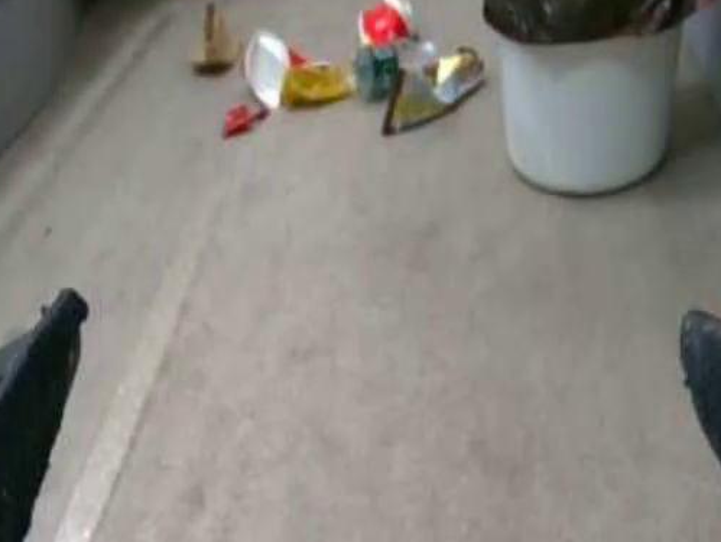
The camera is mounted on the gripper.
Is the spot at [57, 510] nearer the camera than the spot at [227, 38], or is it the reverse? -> The spot at [57, 510] is closest.
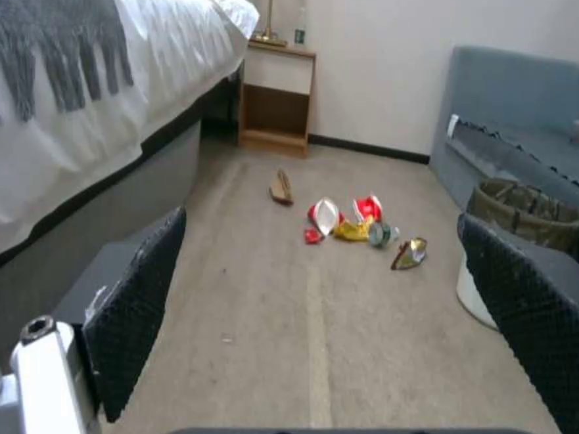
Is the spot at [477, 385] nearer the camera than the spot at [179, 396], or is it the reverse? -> The spot at [179, 396] is closest.
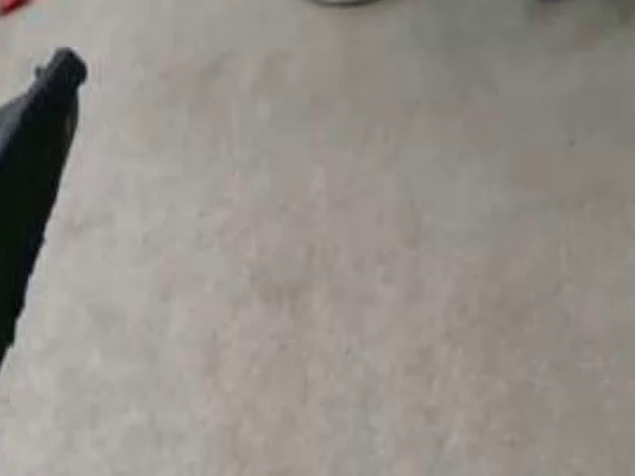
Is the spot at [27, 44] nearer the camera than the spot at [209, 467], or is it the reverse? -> The spot at [209, 467] is closest.
